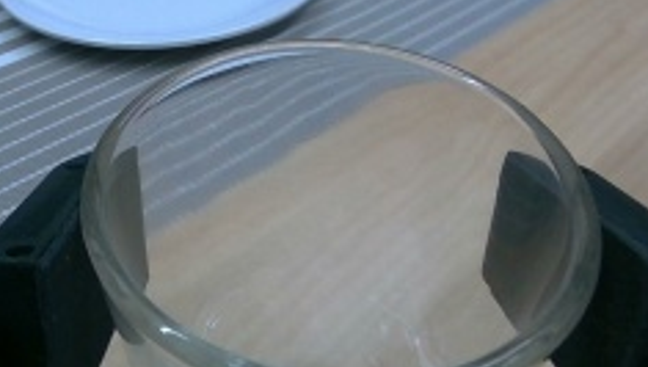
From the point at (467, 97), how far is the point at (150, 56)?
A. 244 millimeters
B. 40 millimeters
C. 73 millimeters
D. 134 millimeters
A
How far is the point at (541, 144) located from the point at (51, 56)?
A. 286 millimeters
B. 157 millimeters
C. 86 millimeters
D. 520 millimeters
A
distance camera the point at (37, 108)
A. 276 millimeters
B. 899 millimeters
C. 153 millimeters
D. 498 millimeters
A
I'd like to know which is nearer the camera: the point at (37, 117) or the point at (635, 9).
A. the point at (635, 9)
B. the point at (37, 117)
B
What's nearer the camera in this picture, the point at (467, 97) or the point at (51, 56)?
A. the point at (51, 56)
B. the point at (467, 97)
B
